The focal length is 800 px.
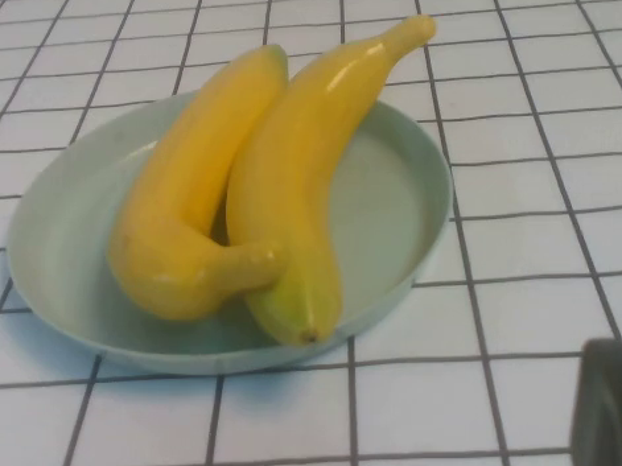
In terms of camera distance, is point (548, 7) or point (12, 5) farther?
point (12, 5)

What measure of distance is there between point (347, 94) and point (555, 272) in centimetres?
11.6

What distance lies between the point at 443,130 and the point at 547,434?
0.611ft

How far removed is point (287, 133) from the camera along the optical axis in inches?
12.83

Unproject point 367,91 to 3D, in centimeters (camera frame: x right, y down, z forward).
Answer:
(2.5, -6.3, 35.9)

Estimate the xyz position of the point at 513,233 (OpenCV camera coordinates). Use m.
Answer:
(0.087, 0.000, 0.342)

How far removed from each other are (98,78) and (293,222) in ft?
0.81

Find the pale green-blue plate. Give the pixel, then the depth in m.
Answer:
[61, 235], 0.365 m

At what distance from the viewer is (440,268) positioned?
33.1 cm

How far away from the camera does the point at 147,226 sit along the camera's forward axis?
29.4cm

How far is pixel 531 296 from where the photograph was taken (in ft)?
1.03

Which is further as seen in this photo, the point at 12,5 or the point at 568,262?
the point at 12,5

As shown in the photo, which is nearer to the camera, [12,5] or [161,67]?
[161,67]

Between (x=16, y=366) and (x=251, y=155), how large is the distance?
123 mm

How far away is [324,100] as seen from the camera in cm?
34.2

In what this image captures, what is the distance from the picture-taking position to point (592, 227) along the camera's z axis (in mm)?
340

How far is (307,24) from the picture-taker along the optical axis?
19.99 inches

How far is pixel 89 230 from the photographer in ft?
1.21
